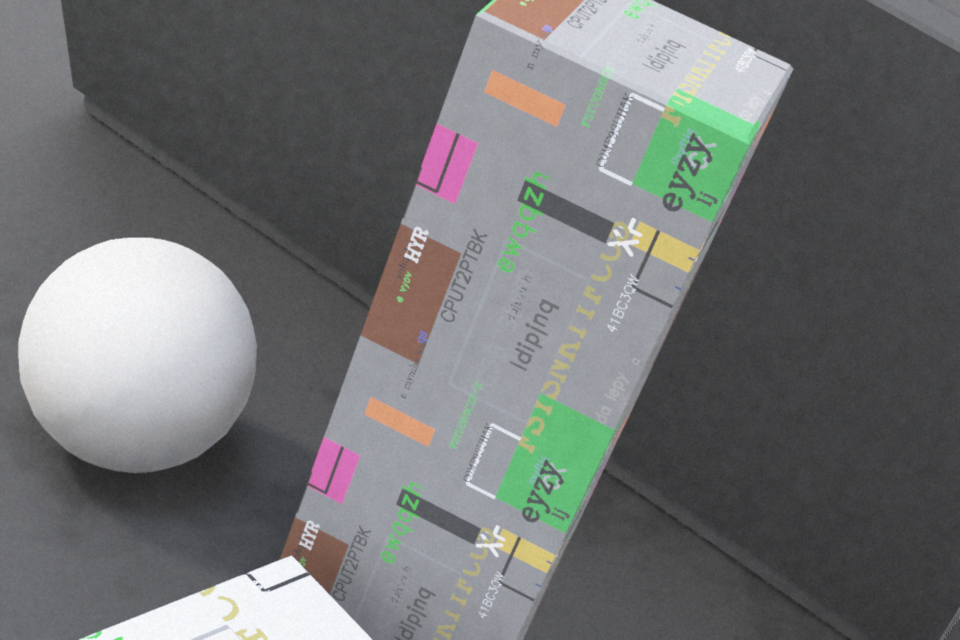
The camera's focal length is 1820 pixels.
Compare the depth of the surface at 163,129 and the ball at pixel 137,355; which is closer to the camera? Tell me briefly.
The ball at pixel 137,355 is nearer the lens.

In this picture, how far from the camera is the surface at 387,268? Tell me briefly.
It's 12.3 inches away.

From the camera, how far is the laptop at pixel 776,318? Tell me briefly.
Looks like 16.7 inches.

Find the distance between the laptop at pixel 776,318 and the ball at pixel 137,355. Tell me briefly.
Estimated: 5.8 inches.

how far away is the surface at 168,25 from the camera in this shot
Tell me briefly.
20.3 inches, roughly.

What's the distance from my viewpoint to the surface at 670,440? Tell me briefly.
Maybe 19.1 inches.

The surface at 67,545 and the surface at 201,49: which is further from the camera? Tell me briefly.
The surface at 201,49, it's more distant.

